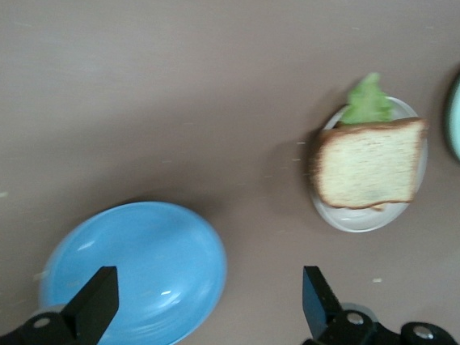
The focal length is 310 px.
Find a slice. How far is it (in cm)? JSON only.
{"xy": [366, 162], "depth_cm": 42.4}
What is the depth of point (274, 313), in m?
0.47
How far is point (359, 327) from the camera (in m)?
0.10
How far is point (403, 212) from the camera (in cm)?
52.1
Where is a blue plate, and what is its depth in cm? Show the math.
Position in the image: (166, 252)
Opposite edges: (46, 273), (225, 273)
Apparent span = 225 − 46 = 179 px
Real span ≈ 20.2 cm
Distance from the camera = focal length × real span ÷ apparent span = 310 × 20.2 ÷ 179 = 35.0 cm
